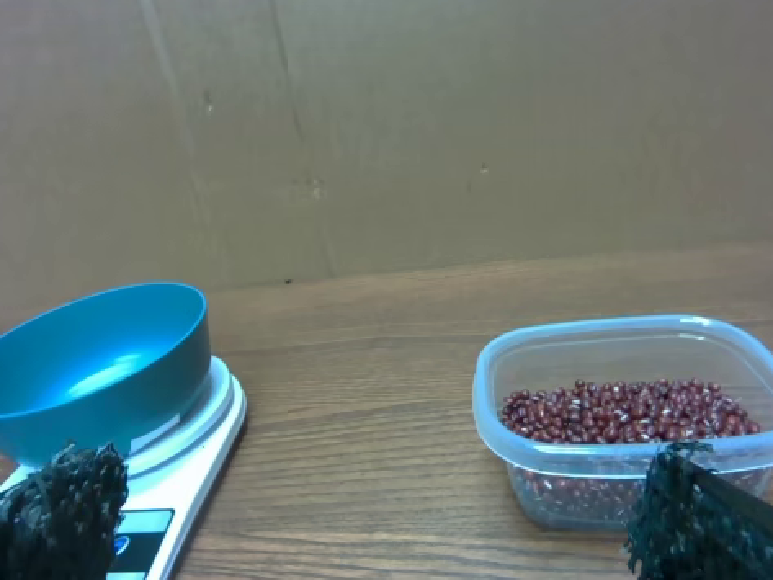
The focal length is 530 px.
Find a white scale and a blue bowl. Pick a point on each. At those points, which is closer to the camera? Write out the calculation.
White scale: pixel (180, 455), depth: about 35.7 cm
Blue bowl: pixel (92, 373), depth: about 42.8 cm
Comparison: 35.7 < 42.8
Closer: white scale
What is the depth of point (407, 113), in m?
0.557
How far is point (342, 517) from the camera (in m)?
0.323
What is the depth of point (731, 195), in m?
0.550
